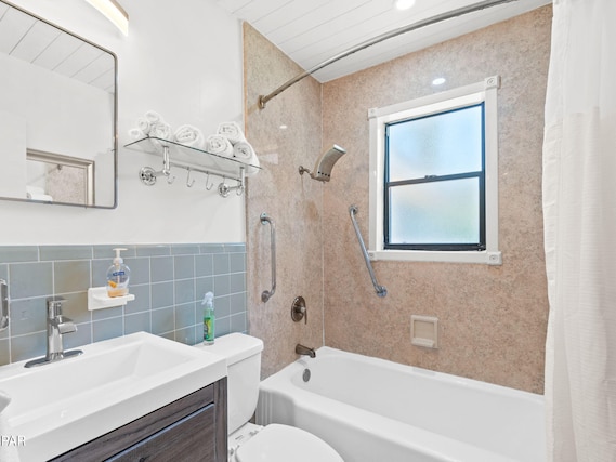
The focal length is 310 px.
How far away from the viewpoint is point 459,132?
2.11 meters

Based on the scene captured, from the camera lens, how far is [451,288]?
6.55 ft

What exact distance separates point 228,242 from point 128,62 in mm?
918

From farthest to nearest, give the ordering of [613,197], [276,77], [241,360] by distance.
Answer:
[276,77] > [241,360] > [613,197]

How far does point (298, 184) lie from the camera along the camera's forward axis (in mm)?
2214

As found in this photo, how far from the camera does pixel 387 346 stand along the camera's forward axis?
2205 mm

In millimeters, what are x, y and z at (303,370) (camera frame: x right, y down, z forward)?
(-32, 913, 2014)

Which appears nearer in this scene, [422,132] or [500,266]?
[500,266]

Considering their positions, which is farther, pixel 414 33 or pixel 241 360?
pixel 414 33

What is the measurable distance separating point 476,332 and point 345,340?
0.90 m

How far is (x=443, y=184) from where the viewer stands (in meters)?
2.15

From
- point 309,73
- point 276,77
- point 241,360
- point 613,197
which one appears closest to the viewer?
point 613,197

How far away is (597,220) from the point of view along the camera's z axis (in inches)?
30.6

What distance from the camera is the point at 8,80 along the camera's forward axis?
0.93 meters

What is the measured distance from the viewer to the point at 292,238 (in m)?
2.15

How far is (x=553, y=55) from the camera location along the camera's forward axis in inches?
35.8

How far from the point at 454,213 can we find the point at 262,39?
1671 mm

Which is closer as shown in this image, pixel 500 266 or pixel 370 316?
pixel 500 266

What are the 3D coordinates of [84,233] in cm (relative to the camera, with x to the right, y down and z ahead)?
(-81, 1, 108)

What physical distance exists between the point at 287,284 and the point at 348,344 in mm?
738

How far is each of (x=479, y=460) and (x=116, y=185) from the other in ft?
5.64

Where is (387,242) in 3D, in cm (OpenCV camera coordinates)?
(59, 9, 233)

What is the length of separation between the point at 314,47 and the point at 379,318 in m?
1.92
